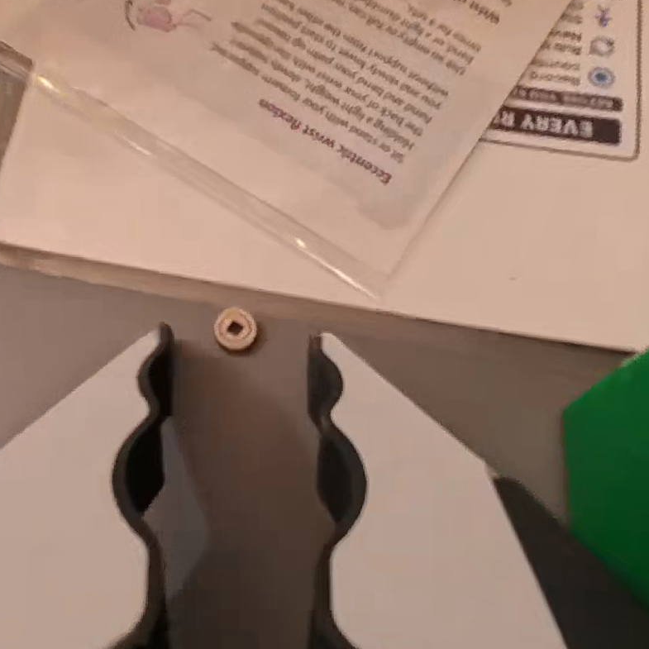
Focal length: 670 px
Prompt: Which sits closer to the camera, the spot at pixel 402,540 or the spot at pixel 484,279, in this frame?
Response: the spot at pixel 402,540

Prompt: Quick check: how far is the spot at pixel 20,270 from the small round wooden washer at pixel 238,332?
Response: 55mm

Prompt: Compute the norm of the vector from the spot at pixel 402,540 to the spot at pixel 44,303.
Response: 108mm

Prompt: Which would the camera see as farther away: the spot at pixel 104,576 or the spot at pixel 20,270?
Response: the spot at pixel 20,270

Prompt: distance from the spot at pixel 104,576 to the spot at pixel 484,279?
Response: 122mm

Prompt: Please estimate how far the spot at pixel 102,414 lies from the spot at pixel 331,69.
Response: 122mm

